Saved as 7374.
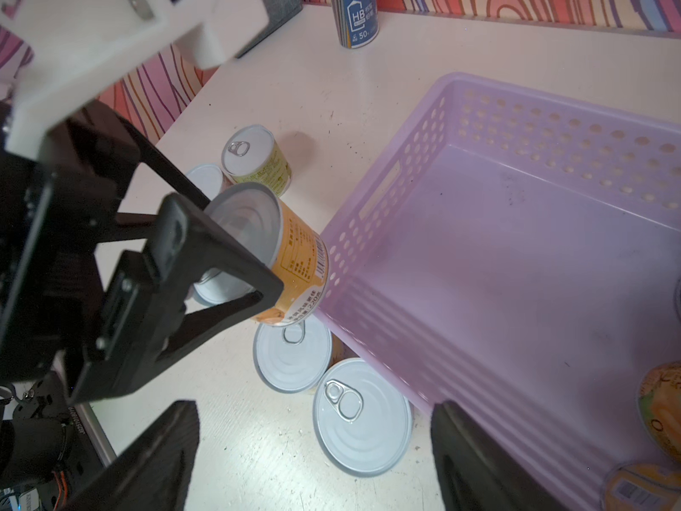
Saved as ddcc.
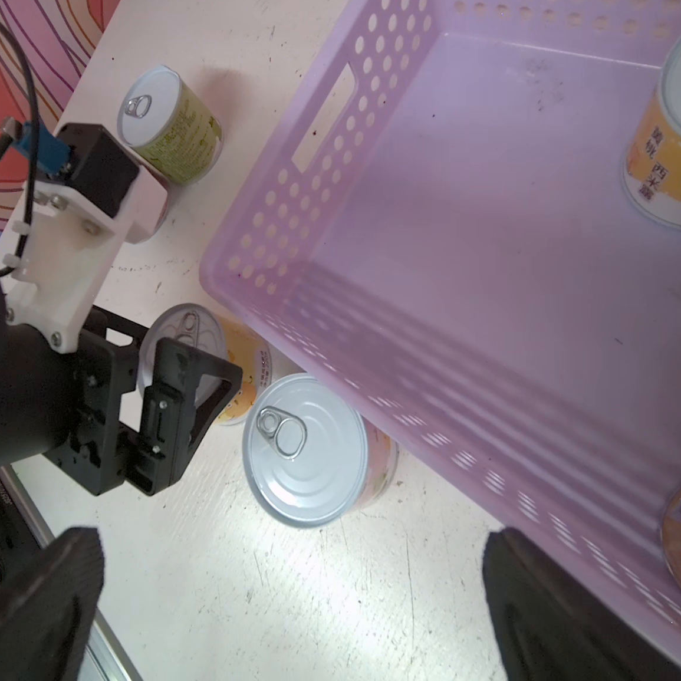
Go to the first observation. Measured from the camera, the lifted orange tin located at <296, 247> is 17cm away.
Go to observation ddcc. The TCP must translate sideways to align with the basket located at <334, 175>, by 2cm right.
